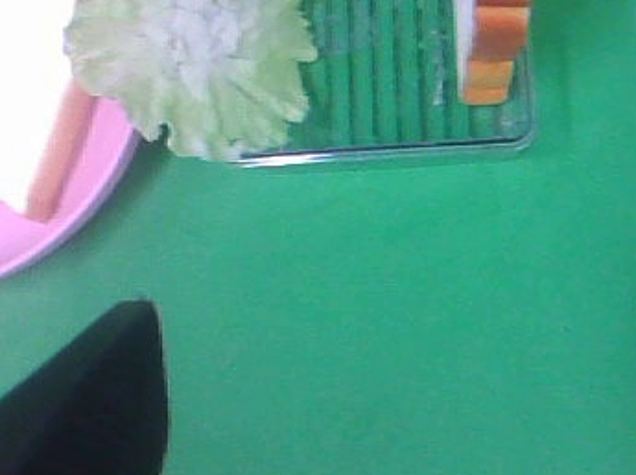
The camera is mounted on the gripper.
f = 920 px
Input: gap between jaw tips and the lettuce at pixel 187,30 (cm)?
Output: 27.9
